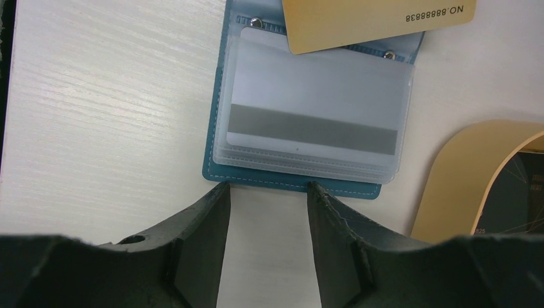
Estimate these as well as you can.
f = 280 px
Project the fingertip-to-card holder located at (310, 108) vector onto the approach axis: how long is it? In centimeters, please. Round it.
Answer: 2 cm
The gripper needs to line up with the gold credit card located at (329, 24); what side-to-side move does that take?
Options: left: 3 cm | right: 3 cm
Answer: right: 3 cm
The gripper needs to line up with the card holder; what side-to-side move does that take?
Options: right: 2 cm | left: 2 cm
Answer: right: 2 cm
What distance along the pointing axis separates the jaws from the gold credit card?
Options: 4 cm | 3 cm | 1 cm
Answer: 4 cm
